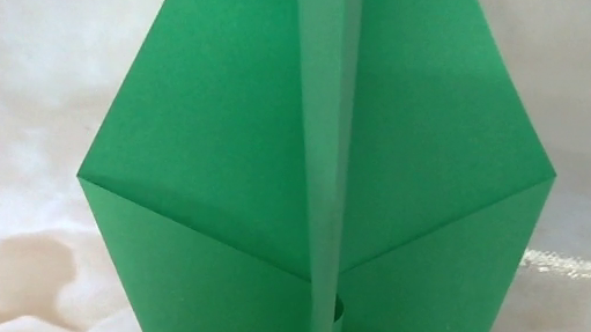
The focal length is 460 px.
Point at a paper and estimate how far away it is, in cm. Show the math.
Position in the image: (316, 135)
Endpoints: (85, 190), (551, 179)
Size in pixels = √((551 - 85)² + (190 - 179)²) = 466 px
Physical size ≈ 10.1 cm
Distance from the camera = focal length · physical size / size in pixels = 460 · 10.1 / 466 = 10.0 cm
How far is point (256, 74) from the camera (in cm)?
9.2
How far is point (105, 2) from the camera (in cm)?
12.2
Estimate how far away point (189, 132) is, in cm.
9.2
